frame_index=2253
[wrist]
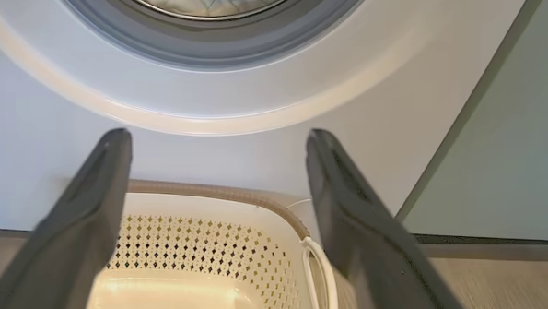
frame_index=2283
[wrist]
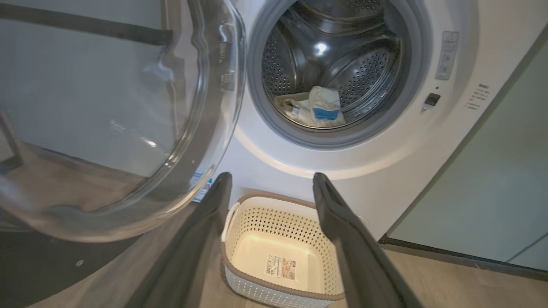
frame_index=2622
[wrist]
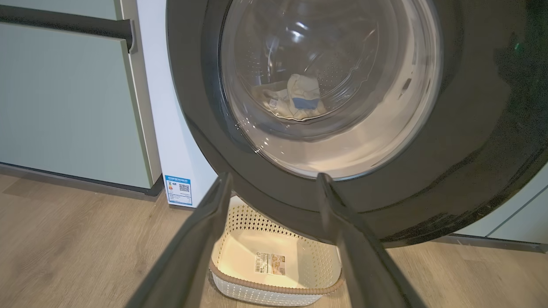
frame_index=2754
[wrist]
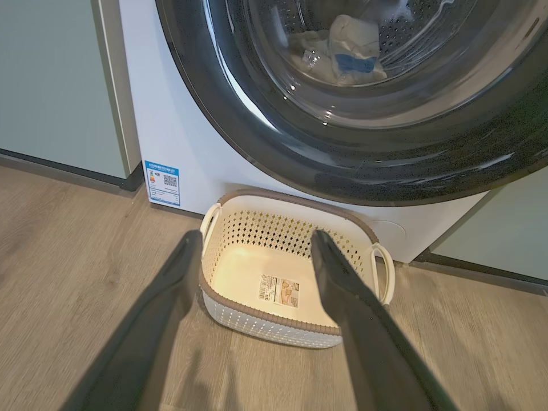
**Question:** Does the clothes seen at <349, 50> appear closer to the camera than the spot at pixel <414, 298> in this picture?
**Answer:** yes

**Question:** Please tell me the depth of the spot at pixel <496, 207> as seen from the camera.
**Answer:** 47.9 centimetres

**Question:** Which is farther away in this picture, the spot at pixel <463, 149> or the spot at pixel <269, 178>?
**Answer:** the spot at pixel <269, 178>

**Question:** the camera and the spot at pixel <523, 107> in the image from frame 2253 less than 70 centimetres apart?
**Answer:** yes

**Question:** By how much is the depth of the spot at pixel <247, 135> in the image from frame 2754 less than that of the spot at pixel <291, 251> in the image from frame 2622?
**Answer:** 20.8 centimetres

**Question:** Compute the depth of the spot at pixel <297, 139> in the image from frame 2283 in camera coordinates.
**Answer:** 48.4 centimetres

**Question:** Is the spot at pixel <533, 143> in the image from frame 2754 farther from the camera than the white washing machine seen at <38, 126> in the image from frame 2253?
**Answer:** no

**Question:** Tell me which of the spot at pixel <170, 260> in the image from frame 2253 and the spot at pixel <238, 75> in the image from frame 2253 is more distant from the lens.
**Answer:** the spot at pixel <170, 260> in the image from frame 2253

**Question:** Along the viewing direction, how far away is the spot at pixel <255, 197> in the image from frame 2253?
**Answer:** 54.8 centimetres

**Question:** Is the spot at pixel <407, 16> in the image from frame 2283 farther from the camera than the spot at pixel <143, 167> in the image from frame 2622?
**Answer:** no

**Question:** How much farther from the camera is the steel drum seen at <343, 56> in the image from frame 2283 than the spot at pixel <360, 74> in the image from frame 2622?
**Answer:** 28.7 centimetres

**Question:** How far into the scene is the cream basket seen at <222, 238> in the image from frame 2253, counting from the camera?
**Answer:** 58.6 centimetres

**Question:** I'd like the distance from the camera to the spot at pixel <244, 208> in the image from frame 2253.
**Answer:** 55.5 centimetres

